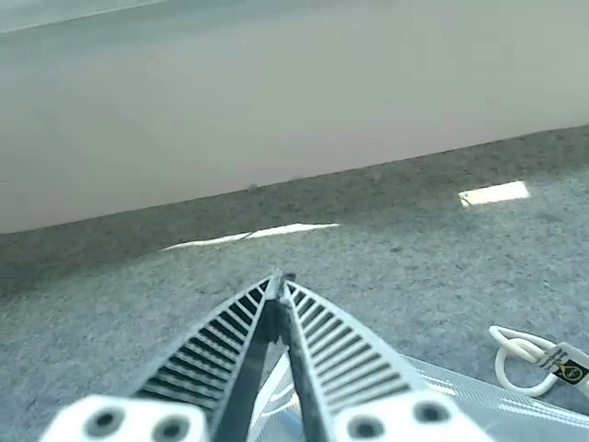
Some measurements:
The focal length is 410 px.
The point at (x=277, y=136) lies at roughly 54.5 centimetres from the camera.
Seen from the camera, the point at (x=246, y=26) lies at a depth of 45.9 centimetres.
In this image, the point at (x=242, y=250) is behind the point at (x=570, y=352) by roughly 17.5 centimetres.
The point at (x=242, y=250) and the point at (x=570, y=352) are 32.1 centimetres apart.
Judging by eye, the point at (x=230, y=18) is 45.2 centimetres from the camera.
The distance separating the point at (x=277, y=136) and the point at (x=255, y=38) is roughly 12.4 centimetres.
distance from the point at (x=246, y=26) to the point at (x=165, y=63) is roughly 10.0 centimetres
